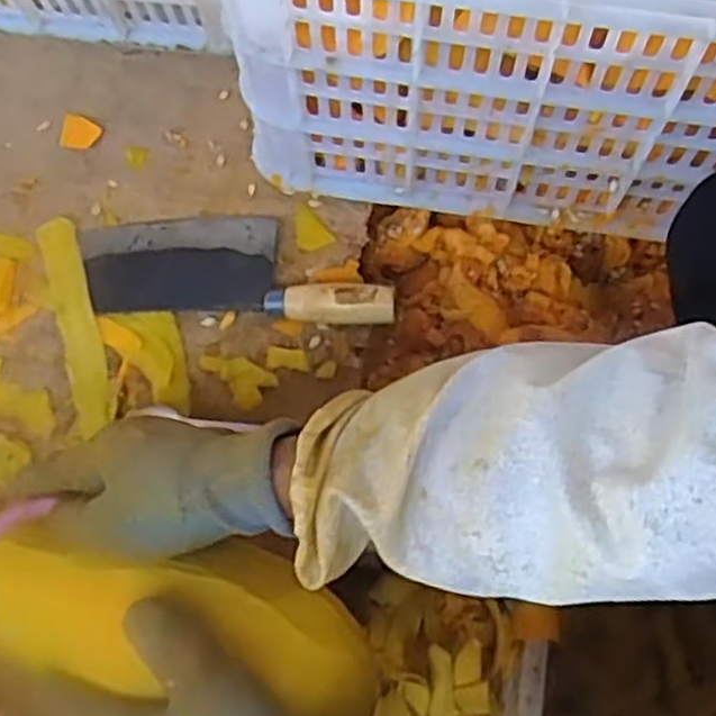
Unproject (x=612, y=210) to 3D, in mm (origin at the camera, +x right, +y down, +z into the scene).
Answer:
(210, -123, 663)

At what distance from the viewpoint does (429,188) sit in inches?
27.26

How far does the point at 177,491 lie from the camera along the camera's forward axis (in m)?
0.47

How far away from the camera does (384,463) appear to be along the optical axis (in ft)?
1.41

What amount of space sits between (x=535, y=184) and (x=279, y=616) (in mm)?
382

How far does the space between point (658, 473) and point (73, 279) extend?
0.52m

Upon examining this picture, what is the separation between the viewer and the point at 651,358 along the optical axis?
1.252ft

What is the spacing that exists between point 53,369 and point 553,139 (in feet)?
1.39

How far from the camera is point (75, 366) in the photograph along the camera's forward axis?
2.210 feet

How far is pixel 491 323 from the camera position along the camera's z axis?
0.69m

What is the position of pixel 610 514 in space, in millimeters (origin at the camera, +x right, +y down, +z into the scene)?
(107, 63, 355)

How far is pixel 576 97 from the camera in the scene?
0.52m

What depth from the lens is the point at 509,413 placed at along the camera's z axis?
393 millimetres

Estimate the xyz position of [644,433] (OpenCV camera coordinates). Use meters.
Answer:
(0.125, 0.030, 0.360)

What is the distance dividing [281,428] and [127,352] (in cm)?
24.3

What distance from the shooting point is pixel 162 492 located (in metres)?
0.48

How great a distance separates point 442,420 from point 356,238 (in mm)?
313
